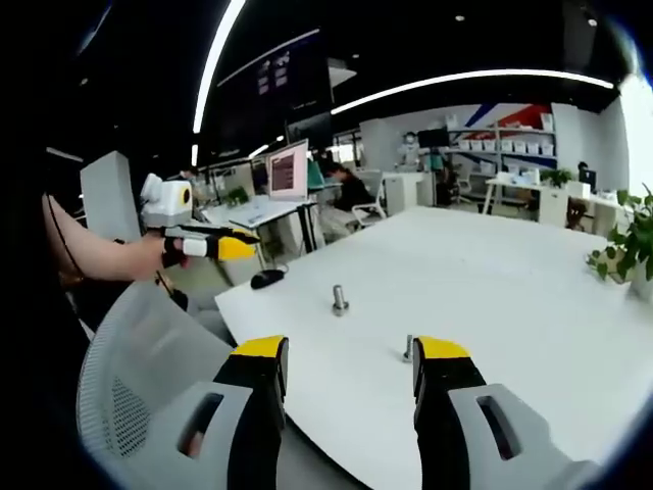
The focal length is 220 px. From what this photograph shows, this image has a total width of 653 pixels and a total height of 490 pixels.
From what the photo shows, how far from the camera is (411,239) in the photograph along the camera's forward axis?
77.8 cm

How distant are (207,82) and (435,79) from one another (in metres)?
3.88

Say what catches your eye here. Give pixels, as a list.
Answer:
- grey mesh chair (142, 378)
- seated person (346, 189)

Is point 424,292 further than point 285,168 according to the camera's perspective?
No

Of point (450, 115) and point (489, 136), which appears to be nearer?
point (489, 136)

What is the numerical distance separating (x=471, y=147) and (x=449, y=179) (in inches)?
50.91

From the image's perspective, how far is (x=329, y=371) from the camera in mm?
301

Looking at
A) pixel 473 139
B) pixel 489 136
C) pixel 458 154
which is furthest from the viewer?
pixel 458 154

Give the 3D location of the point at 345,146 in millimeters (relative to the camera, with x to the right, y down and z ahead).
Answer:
(92, -3065, 6260)

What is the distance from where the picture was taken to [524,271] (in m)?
0.44

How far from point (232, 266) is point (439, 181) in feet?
12.94

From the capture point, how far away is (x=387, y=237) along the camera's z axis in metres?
0.83

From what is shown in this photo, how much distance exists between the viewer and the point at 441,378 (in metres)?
0.06

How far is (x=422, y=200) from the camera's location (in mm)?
3835

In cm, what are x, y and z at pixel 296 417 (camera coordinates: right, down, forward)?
(-6.3, 23.7, 22.2)

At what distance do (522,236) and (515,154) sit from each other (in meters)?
4.61

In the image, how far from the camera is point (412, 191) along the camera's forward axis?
3597 millimetres

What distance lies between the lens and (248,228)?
2.156 ft
